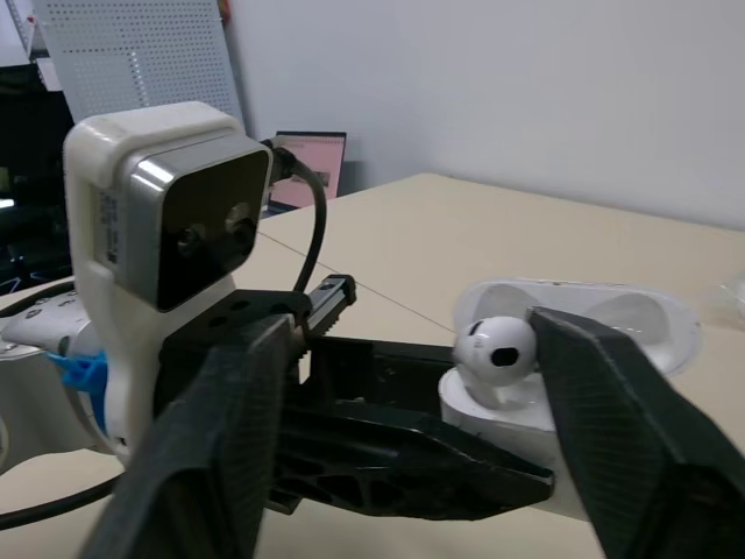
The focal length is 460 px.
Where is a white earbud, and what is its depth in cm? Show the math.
Position in the image: (495, 349)
Edges: (466, 384), (527, 323)
Span in the image = √((527 − 466)² + (384 − 323)²) = 86 px
Actual span ≈ 1.9 cm
Distance from the camera = focal length × actual span / span in the image = 460 × 1.9 / 86 = 10.2 cm
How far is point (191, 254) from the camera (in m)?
0.119
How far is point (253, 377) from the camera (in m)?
0.075
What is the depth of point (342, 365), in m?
0.140
